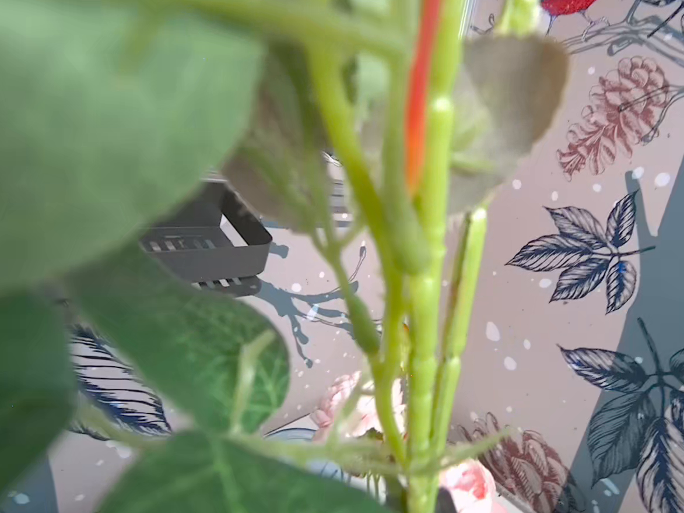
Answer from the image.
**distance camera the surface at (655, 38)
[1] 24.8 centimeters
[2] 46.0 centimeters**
[2] 46.0 centimeters

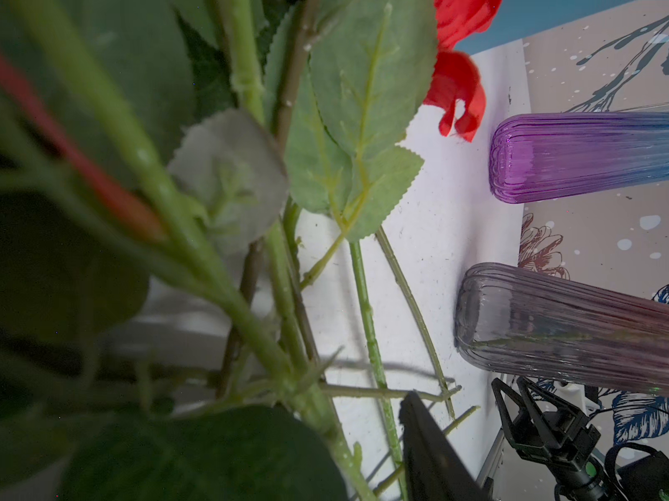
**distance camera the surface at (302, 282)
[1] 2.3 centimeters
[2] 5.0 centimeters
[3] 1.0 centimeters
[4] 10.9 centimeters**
[4] 10.9 centimeters

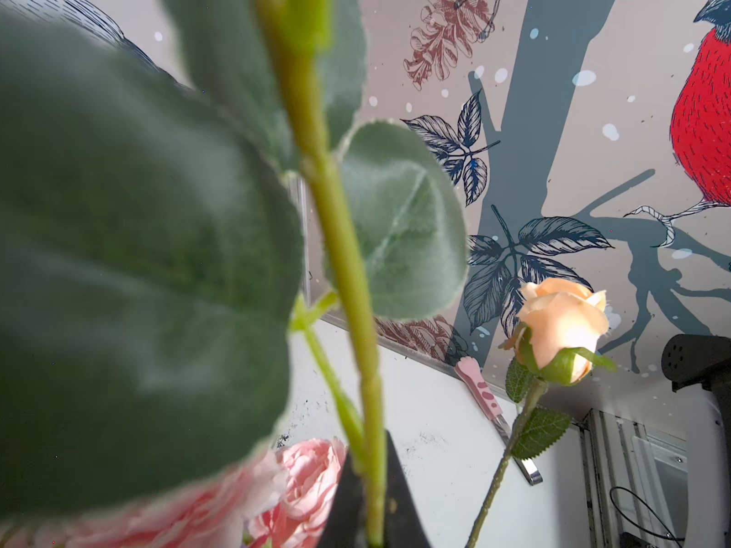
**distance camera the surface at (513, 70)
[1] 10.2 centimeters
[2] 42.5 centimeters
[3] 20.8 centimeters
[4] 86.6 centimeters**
[2] 42.5 centimeters

